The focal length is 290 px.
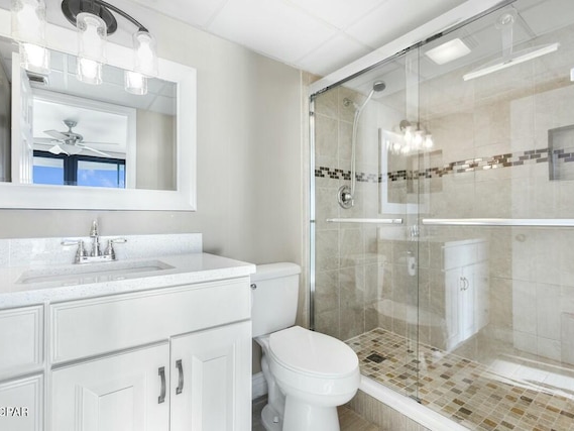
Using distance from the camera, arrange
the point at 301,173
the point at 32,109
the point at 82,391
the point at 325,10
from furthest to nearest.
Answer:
1. the point at 301,173
2. the point at 325,10
3. the point at 32,109
4. the point at 82,391

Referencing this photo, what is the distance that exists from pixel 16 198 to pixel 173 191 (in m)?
0.61

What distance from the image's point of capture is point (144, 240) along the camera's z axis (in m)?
1.35

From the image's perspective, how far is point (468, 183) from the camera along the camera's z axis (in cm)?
199

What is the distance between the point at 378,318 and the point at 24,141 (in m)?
2.29

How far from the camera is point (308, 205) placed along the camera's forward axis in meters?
2.06

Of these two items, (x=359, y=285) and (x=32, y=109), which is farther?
(x=359, y=285)

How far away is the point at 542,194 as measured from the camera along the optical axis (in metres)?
1.70

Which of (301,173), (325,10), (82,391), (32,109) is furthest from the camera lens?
(301,173)

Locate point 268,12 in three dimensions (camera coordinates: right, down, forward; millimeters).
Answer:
(-94, -1038, 1461)

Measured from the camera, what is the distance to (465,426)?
51.6 inches

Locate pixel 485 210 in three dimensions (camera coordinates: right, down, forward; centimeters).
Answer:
(131, -3, 193)

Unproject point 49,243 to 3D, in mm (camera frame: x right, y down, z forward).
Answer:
(-975, 116, 1144)

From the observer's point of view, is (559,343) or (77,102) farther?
(559,343)

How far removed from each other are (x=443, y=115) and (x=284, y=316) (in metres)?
1.72

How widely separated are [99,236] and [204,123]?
2.57 ft

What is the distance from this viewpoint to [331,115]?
2083 millimetres

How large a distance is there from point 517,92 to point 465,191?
65cm

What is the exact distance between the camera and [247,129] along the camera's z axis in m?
1.74

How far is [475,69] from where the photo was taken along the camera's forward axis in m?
1.86

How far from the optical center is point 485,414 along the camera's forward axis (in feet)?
4.83

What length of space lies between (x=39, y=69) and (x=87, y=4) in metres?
0.34

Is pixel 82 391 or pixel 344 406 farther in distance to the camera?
pixel 344 406
